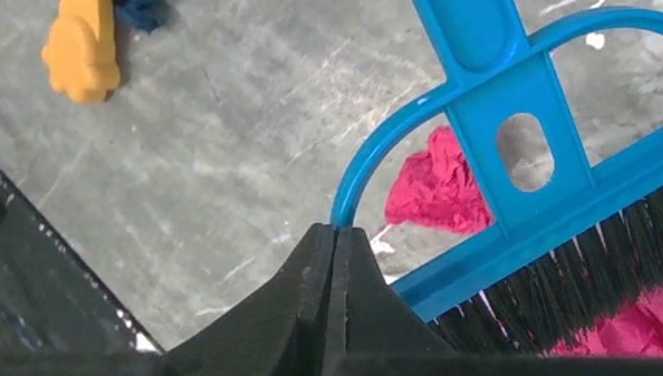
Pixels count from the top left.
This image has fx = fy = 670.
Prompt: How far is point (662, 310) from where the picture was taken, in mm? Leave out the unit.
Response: 225

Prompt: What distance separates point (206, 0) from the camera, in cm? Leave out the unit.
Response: 30.6

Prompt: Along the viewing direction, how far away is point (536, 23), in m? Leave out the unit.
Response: 0.252

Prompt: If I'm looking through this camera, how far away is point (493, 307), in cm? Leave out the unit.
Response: 16.6

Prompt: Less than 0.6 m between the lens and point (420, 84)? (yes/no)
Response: yes

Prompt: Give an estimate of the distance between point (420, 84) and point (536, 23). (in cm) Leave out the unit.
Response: 5.2

